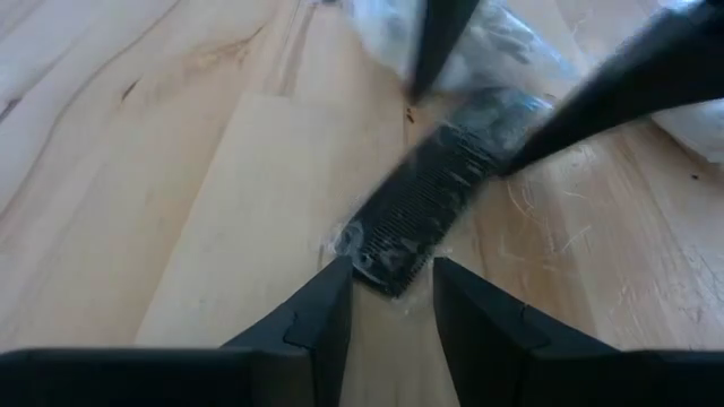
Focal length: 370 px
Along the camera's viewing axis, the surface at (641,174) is 5.2 in out.
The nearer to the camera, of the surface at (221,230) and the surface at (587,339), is the surface at (587,339).
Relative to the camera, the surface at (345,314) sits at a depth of 3.4 in.
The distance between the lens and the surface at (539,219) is 4.6 in.
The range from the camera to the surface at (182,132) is 4.7 in.
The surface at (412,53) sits 5.7 in from the camera.
